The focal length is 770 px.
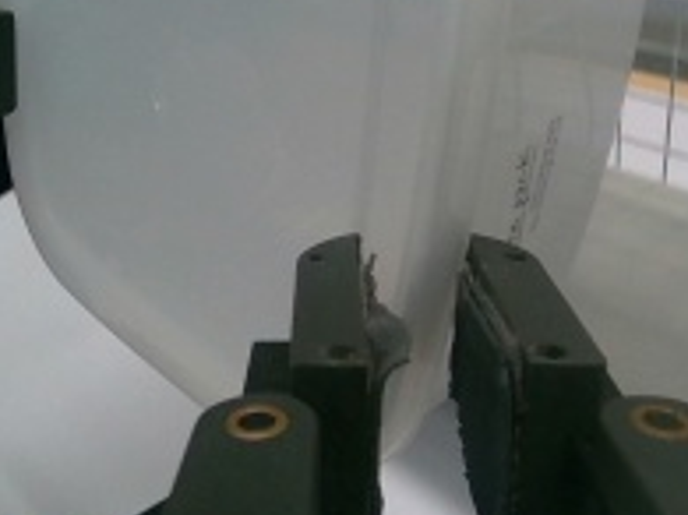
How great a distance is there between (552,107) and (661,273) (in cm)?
22.7

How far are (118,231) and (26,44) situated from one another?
47mm

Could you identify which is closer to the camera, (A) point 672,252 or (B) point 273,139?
(B) point 273,139

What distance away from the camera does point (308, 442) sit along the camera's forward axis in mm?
65

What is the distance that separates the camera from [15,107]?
18.2cm

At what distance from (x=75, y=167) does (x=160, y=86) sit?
0.039 meters

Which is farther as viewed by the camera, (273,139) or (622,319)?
(622,319)

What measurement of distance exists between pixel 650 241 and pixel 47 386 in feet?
0.975

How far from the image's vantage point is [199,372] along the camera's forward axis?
0.566 ft

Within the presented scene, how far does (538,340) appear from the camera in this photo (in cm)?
7.7

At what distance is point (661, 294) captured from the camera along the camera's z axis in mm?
321

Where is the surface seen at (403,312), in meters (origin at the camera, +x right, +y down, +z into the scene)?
(0.008, 0.007, 0.105)

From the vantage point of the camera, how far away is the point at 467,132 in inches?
3.76

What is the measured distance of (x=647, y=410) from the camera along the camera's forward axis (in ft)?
0.237

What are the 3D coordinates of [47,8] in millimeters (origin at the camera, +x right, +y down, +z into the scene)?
(-64, -53, 164)

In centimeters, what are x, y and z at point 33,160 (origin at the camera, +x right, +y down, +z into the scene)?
(-7.6, -2.4, 18.7)

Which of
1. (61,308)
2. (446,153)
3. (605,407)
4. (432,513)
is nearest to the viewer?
(605,407)

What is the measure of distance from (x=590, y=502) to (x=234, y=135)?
0.291 ft

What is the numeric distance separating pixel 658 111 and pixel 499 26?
1.213 ft

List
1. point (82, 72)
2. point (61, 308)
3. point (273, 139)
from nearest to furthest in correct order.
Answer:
point (273, 139), point (82, 72), point (61, 308)

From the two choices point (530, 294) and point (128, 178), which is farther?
point (128, 178)

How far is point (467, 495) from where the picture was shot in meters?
0.292

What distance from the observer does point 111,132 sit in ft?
0.546
